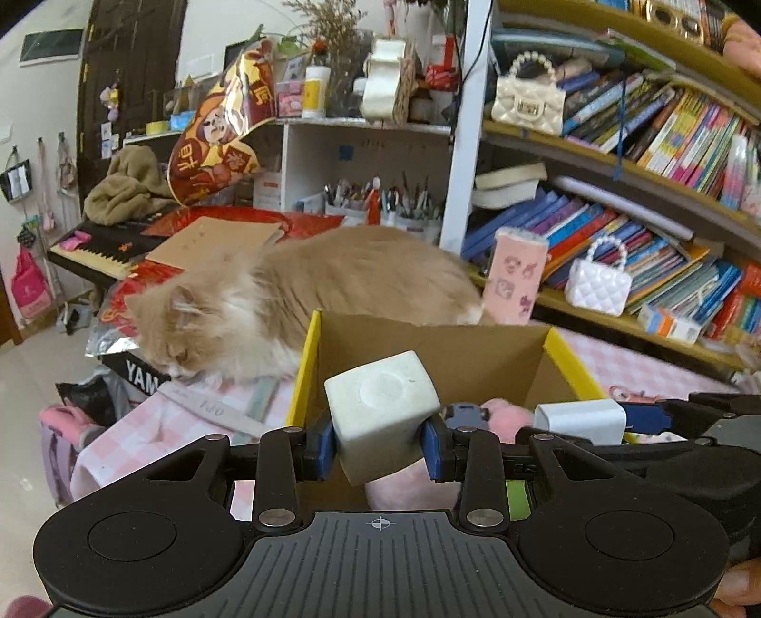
Find the distance between the yellow cardboard box located at 563,361 and the camera.
=> ~29.9 centimeters.
The small dark toy located at 463,411 and the white cube-shaped block located at 383,411: which is further from the camera?
=> The small dark toy.
Grasp planning: width of the white cube-shaped block located at 383,411?
=> ~3.8 centimeters.
How far away from the viewer does the keyboard located at 95,247 sit?
=> ~68.2 centimeters.
